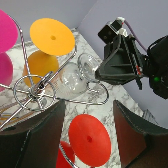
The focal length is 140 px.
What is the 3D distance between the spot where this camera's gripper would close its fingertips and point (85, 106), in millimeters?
514

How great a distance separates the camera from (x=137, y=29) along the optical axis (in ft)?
2.430

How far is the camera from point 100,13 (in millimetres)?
818

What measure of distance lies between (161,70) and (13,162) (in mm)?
363

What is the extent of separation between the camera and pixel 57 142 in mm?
118

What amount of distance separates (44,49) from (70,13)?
1.862ft

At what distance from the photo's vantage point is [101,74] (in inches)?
9.23

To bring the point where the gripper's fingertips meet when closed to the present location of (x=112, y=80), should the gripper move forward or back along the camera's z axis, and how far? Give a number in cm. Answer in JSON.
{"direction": "forward", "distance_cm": 11.5}

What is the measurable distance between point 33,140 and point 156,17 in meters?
0.799

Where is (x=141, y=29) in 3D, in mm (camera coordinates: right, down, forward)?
(318, -301, 729)

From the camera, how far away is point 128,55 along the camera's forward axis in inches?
10.88

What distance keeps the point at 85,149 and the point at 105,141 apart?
0.037 meters

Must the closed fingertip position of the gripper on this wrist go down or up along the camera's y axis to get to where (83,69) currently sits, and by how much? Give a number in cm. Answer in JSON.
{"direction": "up", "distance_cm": 4.5}

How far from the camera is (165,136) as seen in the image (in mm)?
41

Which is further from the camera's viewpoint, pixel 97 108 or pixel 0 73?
pixel 97 108

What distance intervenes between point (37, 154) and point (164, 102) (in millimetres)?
953

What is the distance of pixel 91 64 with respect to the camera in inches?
9.58

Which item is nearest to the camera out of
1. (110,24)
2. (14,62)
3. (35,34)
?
(35,34)

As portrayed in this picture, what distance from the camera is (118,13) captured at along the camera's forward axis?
2.493 feet

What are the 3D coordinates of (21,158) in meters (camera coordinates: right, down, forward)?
(-0.029, 0.035, 0.066)

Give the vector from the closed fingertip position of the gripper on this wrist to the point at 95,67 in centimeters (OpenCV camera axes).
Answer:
(1.4, -4.9, 9.8)

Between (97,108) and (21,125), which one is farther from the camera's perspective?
(97,108)

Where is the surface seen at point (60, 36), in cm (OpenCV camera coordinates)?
(-4.3, -8.7, 25.8)

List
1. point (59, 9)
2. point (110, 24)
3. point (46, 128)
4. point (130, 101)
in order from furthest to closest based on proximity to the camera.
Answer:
point (130, 101)
point (59, 9)
point (110, 24)
point (46, 128)

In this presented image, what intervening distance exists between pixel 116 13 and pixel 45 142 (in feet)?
2.736

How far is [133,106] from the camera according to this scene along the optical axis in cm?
88.0

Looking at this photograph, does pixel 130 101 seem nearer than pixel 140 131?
No
